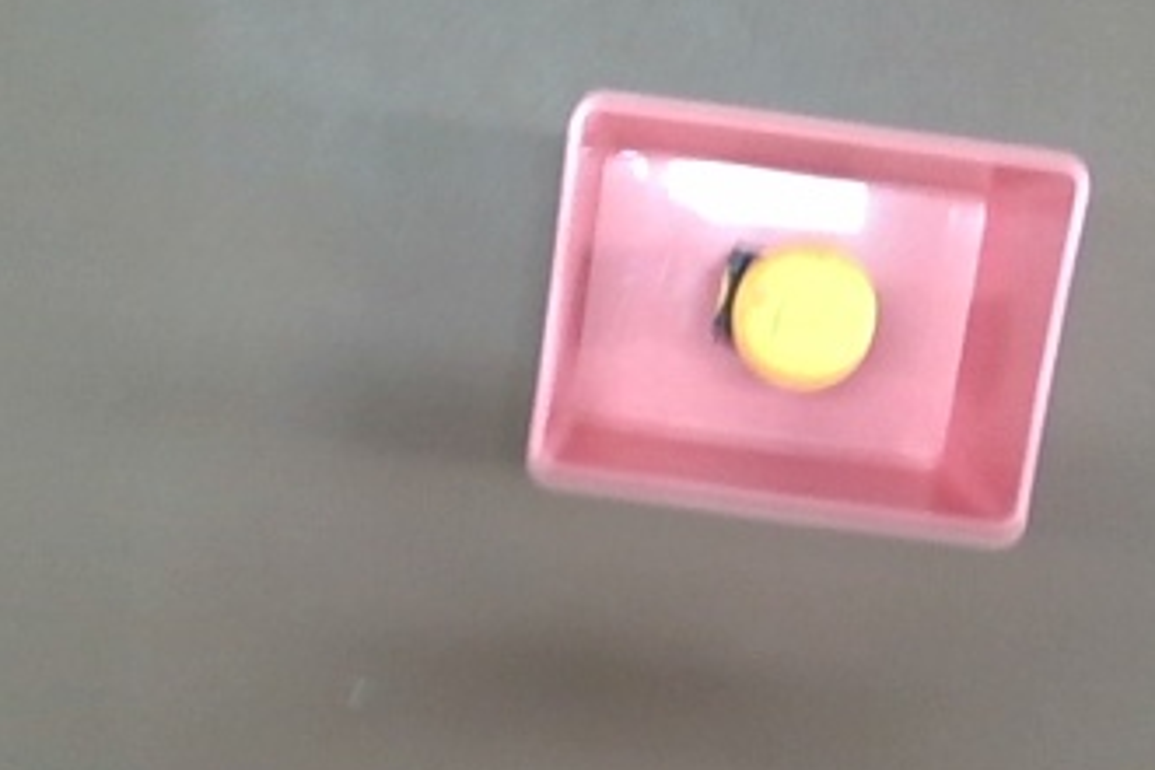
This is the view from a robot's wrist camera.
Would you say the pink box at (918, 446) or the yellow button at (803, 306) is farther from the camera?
Probably the pink box.
